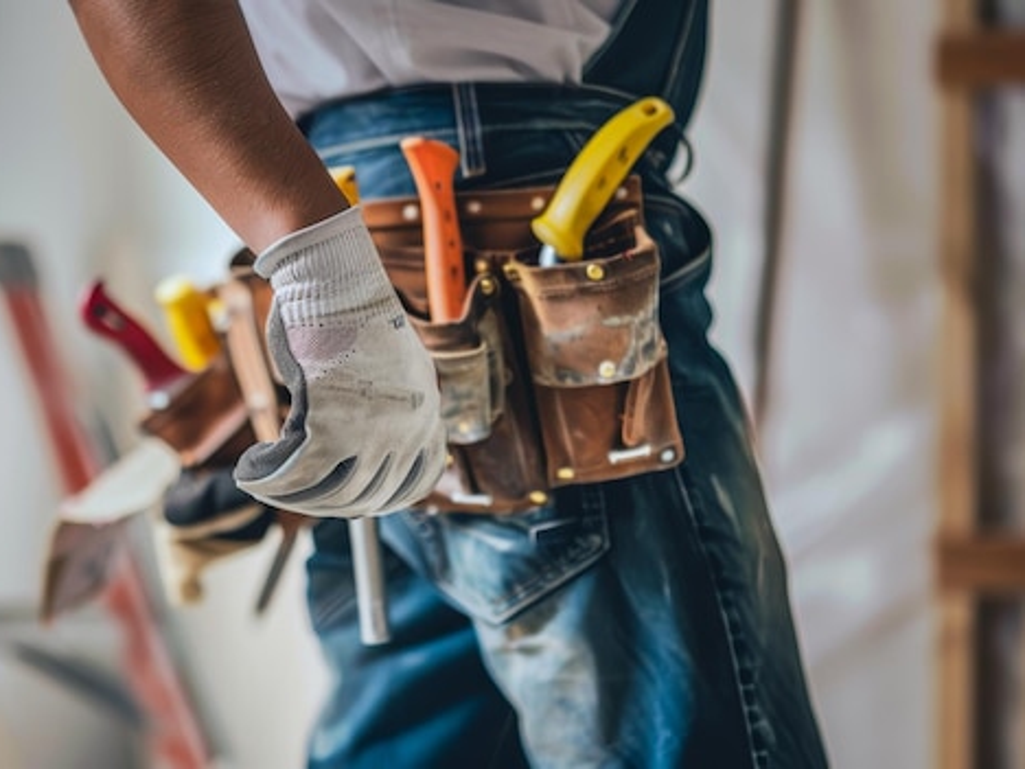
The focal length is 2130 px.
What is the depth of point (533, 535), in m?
1.323
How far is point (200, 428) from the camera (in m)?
1.508
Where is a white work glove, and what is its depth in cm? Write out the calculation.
Pixel: (344, 382)
Edge pixels: (327, 220), (358, 515)
Span in the image = √((358 - 327)² + (515 - 220)²) = 297 px
Real span ≈ 16.7 cm
Distance = focal length · real span / span in the image = 2130 · 16.7 / 297 = 119.8 cm
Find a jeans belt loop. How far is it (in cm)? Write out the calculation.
Pixel: (467, 130)
Edge pixels: (463, 84), (474, 176)
Span in the image = √((474 - 463)² + (176 - 84)²) = 93 px
Real span ≈ 5.7 cm
Distance = focal length · real span / span in the image = 2130 · 5.7 / 93 = 130.5 cm
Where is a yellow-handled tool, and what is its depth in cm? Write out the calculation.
Pixel: (596, 178)
Edge pixels: (539, 261), (655, 97)
Span in the image = √((655 - 539)² + (261 - 97)²) = 201 px
Real span ≈ 12.0 cm
Distance = focal length · real span / span in the image = 2130 · 12.0 / 201 = 127.2 cm
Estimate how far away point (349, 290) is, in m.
1.196
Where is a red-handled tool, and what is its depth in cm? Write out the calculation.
Pixel: (439, 224)
Edge pixels: (428, 139), (450, 320)
Span in the image = √((450 - 428)² + (320 - 139)²) = 182 px
Real span ≈ 11.1 cm
Distance = focal length · real span / span in the image = 2130 · 11.1 / 182 = 129.9 cm
